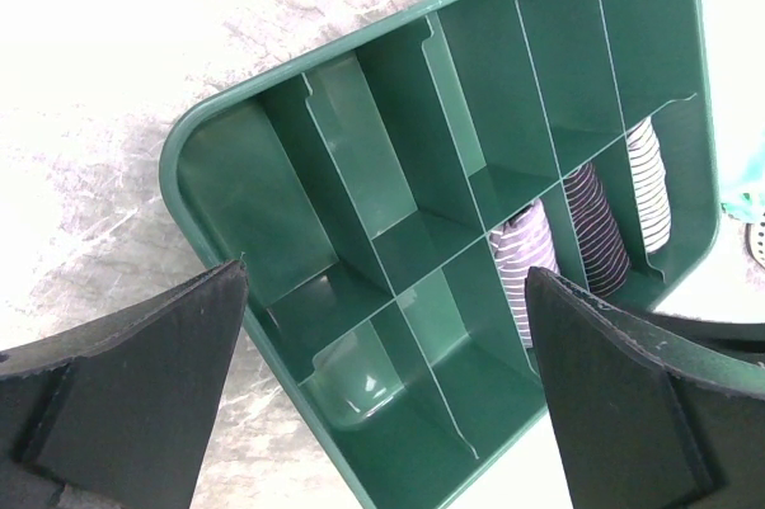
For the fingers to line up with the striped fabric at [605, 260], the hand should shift 13.7 cm to the right.
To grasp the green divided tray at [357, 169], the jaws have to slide left.
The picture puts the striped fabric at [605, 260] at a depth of 32.6 cm.
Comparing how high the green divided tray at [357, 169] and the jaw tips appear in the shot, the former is higher.
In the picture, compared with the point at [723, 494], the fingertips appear higher.
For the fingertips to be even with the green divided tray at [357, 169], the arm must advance 12.4 cm.
